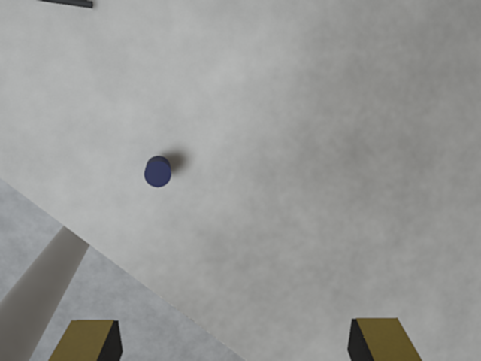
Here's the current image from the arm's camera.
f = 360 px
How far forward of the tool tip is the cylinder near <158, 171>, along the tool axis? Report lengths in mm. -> Around 252 millimeters to go.
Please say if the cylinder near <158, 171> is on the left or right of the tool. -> The cylinder near <158, 171>? left.
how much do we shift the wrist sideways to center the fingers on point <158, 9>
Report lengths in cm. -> That's 7.6 centimeters to the left.
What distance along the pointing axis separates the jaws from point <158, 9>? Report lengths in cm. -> Looks like 32.0 centimeters.
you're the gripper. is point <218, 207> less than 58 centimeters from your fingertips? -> yes
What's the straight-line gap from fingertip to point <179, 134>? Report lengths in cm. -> That's about 30.8 centimeters.
